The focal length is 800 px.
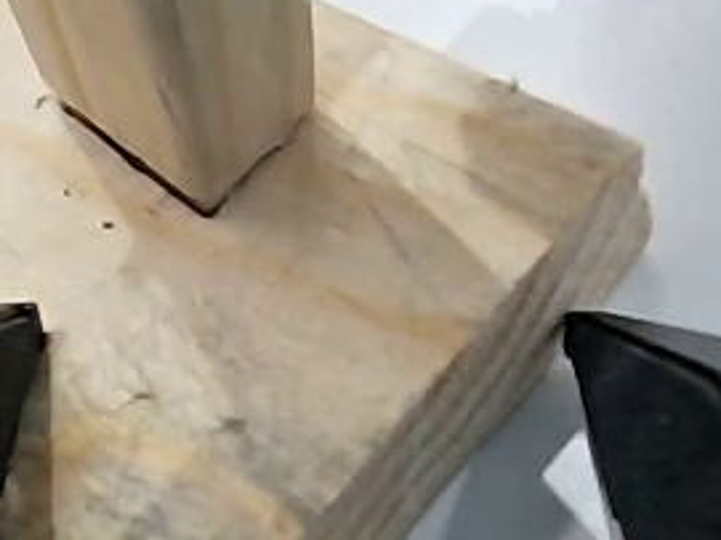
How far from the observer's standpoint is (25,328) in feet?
0.299

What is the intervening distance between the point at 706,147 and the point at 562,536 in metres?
0.064

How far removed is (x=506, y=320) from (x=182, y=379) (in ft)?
0.124

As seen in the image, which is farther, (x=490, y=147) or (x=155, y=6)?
(x=490, y=147)

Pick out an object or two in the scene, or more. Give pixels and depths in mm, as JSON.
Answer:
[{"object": "seat board", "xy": [224, 381], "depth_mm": 90}]

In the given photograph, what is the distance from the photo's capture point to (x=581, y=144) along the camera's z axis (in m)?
0.098

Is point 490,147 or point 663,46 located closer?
point 490,147

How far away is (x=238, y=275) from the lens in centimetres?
9.6

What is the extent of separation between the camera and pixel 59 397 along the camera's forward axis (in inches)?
3.69

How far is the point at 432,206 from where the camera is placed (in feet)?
0.317

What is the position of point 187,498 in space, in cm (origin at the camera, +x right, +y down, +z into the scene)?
(-1.9, 2.4, 8.4)

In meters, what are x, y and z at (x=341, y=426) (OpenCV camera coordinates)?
(-0.002, 0.017, 0.085)

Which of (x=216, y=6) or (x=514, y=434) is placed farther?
(x=514, y=434)

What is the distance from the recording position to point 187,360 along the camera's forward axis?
0.092 m

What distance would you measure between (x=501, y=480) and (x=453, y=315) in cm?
3.0

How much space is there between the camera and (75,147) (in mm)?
113

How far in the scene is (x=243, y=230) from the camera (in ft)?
0.327

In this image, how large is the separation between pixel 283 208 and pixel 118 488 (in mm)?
38
